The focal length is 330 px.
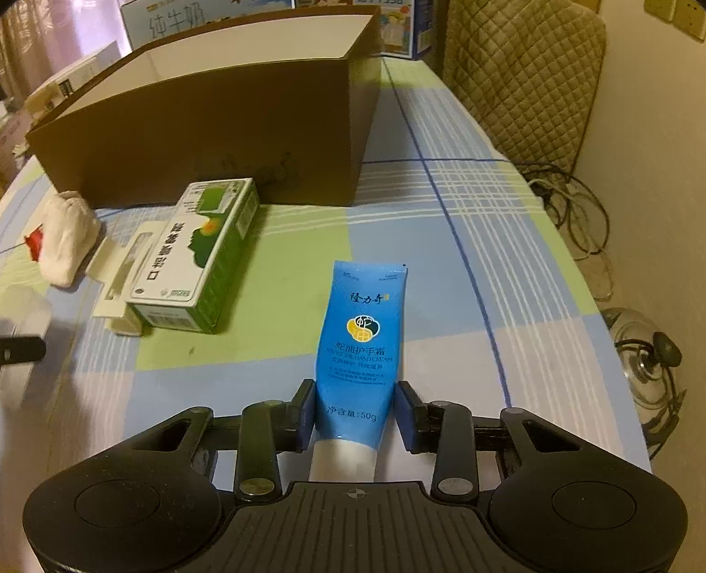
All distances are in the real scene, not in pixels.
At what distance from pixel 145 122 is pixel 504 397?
0.297 metres

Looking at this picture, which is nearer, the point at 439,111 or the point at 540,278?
the point at 540,278

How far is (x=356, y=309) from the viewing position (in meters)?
0.162

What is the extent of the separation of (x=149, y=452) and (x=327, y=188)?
0.210m

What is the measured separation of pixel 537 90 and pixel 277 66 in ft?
2.198

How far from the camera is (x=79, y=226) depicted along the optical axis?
222 mm

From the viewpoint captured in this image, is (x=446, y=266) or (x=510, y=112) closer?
(x=446, y=266)

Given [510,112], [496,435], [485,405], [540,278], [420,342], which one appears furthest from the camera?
[510,112]

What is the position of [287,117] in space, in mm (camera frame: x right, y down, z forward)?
(-41, -107, 192)

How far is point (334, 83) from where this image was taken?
6.67 inches

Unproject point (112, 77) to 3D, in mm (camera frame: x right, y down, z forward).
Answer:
(-308, -276, 289)

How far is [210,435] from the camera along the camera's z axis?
7.9 centimetres

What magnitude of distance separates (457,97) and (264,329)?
610 mm

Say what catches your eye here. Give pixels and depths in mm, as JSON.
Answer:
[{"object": "blue hand cream tube", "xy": [364, 334], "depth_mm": 152}]

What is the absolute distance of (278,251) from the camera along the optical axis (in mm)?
228

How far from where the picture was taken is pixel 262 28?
1.048 ft

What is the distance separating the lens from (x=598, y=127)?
58.7 centimetres

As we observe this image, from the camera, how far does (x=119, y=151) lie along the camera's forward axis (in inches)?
8.51
